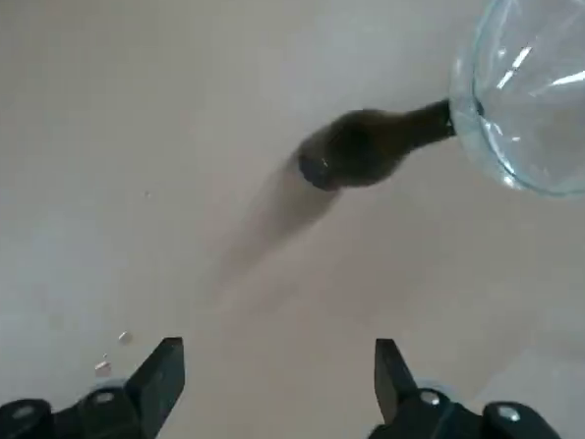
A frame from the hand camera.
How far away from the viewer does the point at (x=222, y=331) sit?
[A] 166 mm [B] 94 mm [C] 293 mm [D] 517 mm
[D]
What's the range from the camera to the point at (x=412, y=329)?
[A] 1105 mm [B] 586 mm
[B]
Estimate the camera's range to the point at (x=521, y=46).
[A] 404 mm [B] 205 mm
[B]
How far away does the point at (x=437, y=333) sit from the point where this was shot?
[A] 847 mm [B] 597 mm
[B]
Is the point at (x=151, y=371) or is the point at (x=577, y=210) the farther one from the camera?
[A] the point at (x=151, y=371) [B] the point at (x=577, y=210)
[B]
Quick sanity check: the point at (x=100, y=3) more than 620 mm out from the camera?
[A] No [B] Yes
[A]
